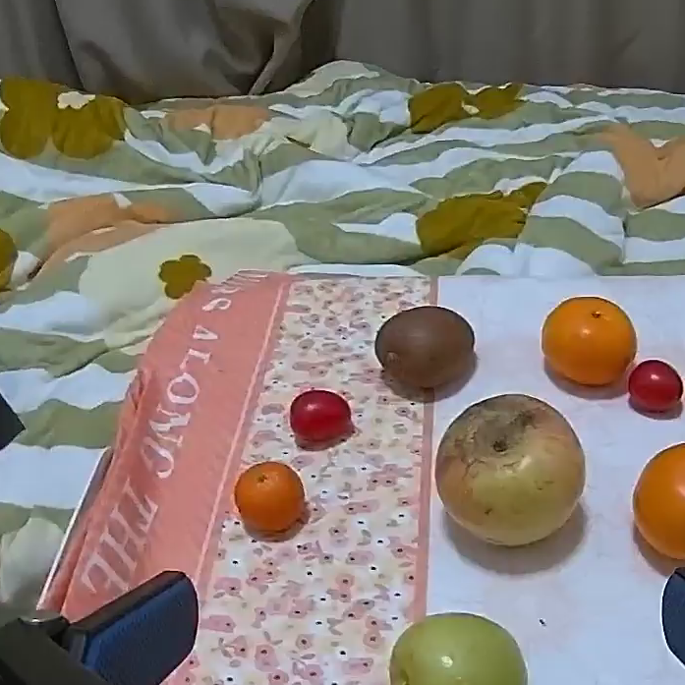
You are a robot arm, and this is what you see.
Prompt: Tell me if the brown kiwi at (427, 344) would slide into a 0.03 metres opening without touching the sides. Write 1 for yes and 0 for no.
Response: 0

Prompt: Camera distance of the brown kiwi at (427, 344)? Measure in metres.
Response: It's 0.433 metres away.

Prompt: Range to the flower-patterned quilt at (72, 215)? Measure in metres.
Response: About 0.961 metres.

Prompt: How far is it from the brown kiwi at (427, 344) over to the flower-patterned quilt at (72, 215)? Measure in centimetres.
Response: Around 78.3 centimetres.

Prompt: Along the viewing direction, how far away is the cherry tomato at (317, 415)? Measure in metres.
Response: Around 0.411 metres.

